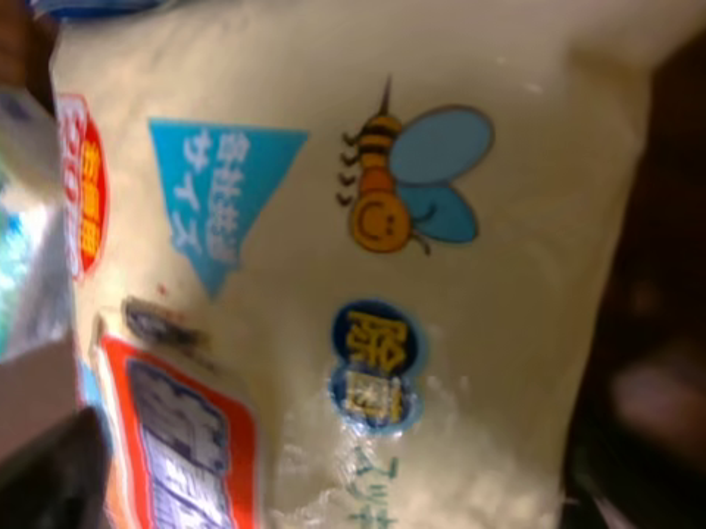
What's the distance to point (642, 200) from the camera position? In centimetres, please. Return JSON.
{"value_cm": 8.1}

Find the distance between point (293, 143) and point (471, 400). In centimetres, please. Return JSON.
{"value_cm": 4.3}

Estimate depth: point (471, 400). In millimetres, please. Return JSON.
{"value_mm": 69}

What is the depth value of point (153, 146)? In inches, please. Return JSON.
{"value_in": 2.9}

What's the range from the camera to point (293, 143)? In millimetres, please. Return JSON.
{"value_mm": 64}

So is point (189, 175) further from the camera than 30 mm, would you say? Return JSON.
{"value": true}

